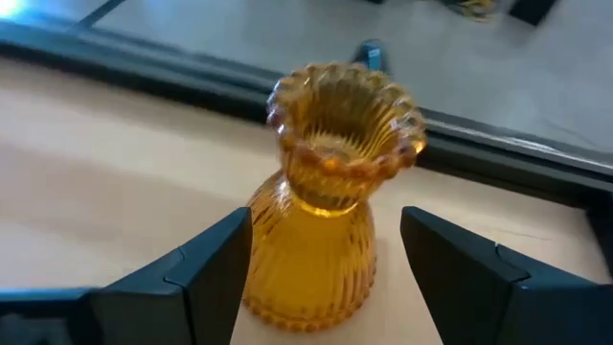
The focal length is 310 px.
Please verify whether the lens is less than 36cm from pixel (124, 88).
Yep
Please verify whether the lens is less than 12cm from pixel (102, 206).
Nope
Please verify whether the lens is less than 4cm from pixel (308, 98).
Nope
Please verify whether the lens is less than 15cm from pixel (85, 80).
Nope
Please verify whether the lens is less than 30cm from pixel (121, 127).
Yep
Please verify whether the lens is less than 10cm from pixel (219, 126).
Nope
